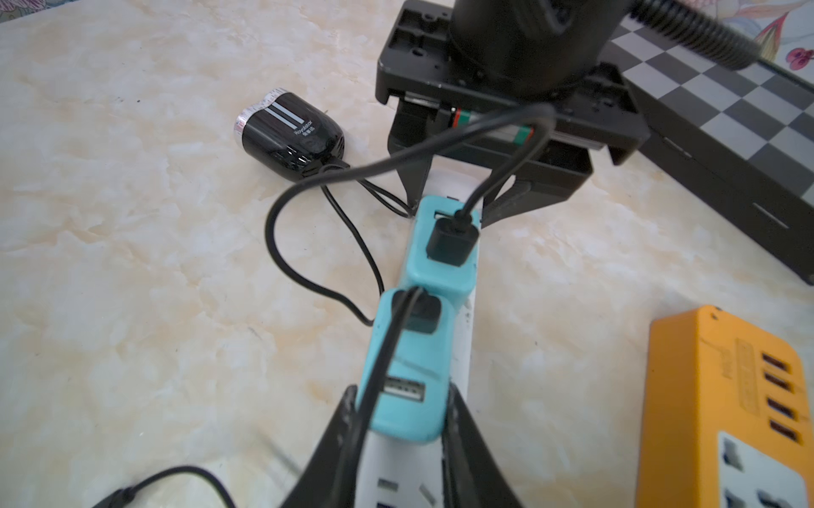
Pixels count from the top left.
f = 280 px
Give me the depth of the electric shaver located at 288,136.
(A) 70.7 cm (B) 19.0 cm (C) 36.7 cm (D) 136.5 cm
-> B
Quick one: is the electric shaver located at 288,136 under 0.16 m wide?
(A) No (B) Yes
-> B
